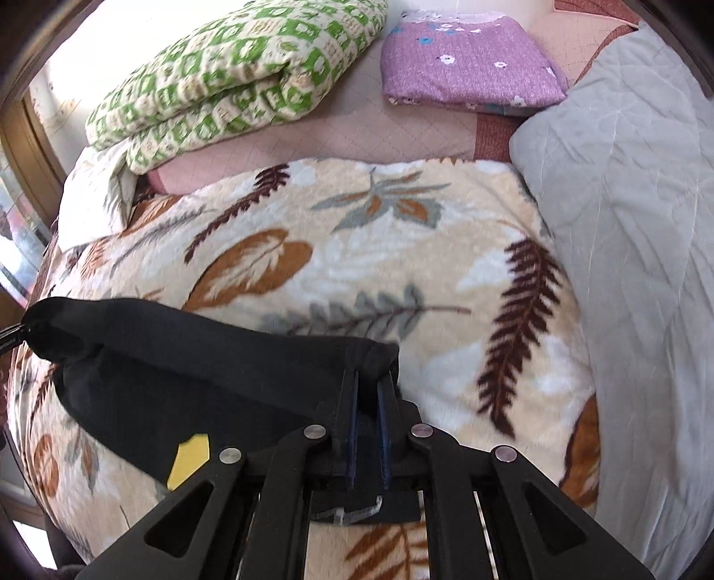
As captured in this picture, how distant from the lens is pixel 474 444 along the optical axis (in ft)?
0.534

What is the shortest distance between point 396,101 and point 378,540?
1.553 feet

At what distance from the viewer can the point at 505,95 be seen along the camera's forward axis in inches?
9.21

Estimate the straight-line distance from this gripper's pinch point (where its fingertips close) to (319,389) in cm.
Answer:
3.4

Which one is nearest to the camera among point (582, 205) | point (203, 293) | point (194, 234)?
point (582, 205)

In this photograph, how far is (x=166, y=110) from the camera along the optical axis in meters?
0.237

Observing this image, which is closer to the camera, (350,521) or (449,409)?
(350,521)

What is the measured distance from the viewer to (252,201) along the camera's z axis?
0.369 meters

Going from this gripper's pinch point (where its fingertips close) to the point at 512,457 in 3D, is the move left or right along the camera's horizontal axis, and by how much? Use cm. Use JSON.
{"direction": "right", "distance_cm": 4.0}

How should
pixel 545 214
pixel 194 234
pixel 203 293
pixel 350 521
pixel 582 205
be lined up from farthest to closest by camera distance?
pixel 194 234 > pixel 203 293 > pixel 545 214 > pixel 582 205 > pixel 350 521

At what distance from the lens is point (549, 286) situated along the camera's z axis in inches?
8.64

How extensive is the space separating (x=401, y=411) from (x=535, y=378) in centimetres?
15.7

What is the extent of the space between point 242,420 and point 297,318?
0.361 ft

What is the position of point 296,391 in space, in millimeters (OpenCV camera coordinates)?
(-38, 49, 149)

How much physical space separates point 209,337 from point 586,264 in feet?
1.004

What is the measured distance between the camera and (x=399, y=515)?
0.445 ft

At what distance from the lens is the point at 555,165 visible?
0.210m

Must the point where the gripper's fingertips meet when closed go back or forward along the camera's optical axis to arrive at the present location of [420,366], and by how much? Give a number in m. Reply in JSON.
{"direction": "forward", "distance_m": 0.072}

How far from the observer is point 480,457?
0.216ft

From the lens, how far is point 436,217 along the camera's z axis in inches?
11.45

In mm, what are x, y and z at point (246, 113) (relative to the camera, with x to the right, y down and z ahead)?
(-165, -271, 290)

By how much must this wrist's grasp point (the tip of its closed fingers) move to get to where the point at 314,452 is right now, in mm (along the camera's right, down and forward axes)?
(-15, 4, -61)

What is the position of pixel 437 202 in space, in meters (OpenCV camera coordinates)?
(0.089, -0.126, 0.307)

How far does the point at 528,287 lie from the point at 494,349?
7.6cm

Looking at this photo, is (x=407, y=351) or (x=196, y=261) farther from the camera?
(x=196, y=261)

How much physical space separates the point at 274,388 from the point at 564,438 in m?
0.212
